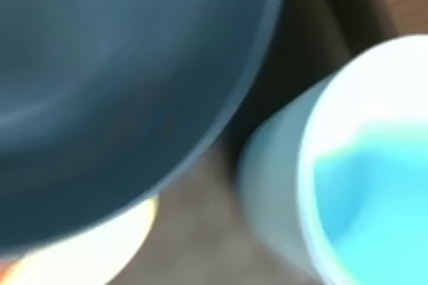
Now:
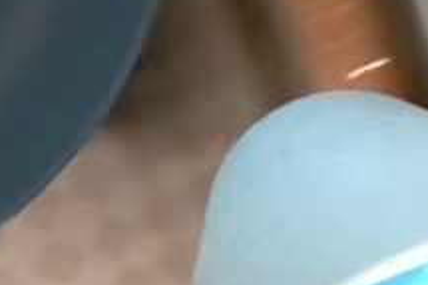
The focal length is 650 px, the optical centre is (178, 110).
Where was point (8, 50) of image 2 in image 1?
[161, 67]
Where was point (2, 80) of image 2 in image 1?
[157, 90]
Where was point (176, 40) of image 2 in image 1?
[296, 55]
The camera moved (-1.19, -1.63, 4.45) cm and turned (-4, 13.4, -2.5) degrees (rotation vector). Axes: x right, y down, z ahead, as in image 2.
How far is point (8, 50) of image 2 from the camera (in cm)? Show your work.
In image 1: (161, 67)
Lens distortion: small
With the camera's turn undone = (161, 67) rotated by (4, -13.4, 2.5) degrees = (7, 15)
Parallax in y = 15 - 50 = -35 px
Pixels from centre = 15 - 110 = -95 px
Depth = (focal length * move down - pixels from centre * move ahead) / parallax = (650 * (-1.63) - (-95) * 4.45) / (-35) = (-1059.5 - (-422.75)) / (-35) = -636.75 / (-35) = 18.2 cm
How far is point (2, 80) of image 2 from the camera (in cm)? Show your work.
In image 1: (157, 90)
Lens distortion: small
With the camera's turn undone = (157, 90) rotated by (4, -13.4, 2.5) degrees = (2, 38)
Parallax in y = 38 - 80 = -42 px
Pixels from centre = 38 - 110 = -72 px
Depth = (focal length * move down - pixels from centre * move ahead) / parallax = (650 * (-1.63) - (-72) * 4.45) / (-42) = (-1059.5 - (-320.4)) / (-42) = -739.1 / (-42) = 17.6 cm
